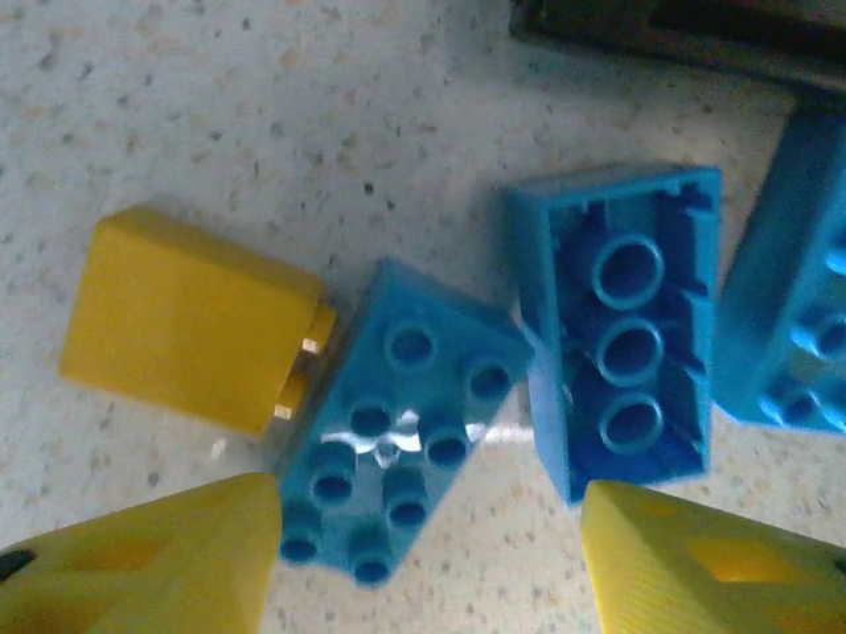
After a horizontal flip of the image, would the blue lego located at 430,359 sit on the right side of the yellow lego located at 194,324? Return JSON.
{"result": "no"}
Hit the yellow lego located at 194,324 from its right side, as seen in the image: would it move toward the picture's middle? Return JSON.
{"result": "no"}
